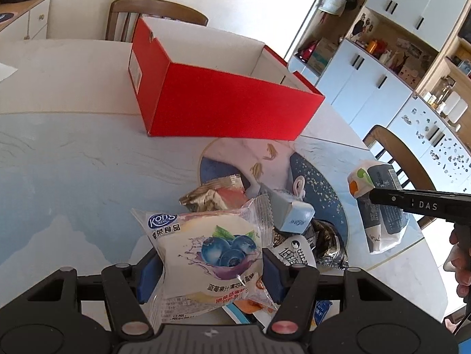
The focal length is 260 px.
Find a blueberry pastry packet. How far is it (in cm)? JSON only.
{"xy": [210, 253], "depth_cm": 13.0}
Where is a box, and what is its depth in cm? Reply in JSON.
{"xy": [200, 80], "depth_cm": 27.7}
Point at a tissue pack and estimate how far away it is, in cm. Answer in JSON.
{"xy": [293, 214], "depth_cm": 23.6}
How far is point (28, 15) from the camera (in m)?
0.520
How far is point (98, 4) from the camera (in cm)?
82.8
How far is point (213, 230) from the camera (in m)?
0.137
